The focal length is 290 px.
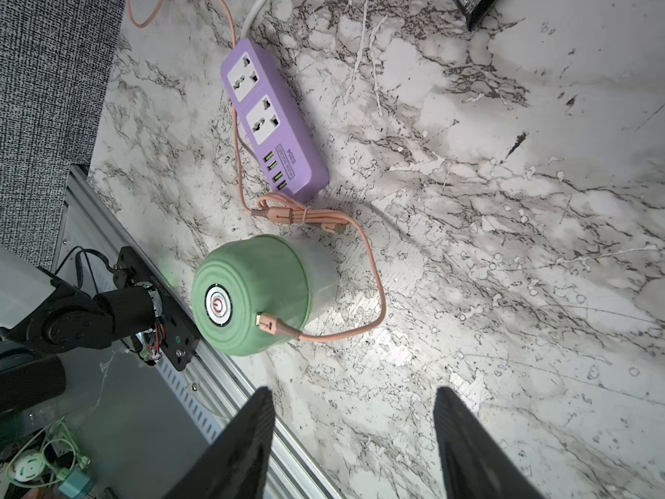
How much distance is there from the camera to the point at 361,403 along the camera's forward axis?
29.8 cm

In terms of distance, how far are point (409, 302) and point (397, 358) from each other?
0.053m

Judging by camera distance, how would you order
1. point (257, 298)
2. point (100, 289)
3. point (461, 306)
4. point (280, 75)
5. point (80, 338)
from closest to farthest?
point (257, 298), point (461, 306), point (280, 75), point (80, 338), point (100, 289)

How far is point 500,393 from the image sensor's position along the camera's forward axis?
0.752ft

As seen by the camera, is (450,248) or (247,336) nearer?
(247,336)

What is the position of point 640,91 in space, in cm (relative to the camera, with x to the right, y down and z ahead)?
(20.2, -9.6, 17.1)

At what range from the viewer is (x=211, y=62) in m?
0.366

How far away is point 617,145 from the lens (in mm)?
179

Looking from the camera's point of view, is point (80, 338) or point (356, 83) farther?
point (80, 338)

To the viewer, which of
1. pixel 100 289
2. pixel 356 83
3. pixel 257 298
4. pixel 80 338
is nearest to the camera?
pixel 257 298

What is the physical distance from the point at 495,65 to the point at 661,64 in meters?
0.098

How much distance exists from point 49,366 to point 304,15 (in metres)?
0.790

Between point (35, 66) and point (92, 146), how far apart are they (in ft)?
0.441

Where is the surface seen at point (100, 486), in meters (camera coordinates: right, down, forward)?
(-0.443, 0.427, 0.612)

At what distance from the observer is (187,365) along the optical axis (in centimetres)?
43.9

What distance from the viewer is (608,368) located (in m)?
0.192

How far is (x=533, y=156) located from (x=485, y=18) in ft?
0.353

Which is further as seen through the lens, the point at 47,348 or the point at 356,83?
the point at 47,348

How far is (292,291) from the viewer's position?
0.226 metres

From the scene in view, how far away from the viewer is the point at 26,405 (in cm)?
61.7

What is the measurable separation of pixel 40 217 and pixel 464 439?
0.791 meters

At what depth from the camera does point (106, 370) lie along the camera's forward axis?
563mm

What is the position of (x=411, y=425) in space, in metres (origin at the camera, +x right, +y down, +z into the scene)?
(0.076, 0.154, 0.271)
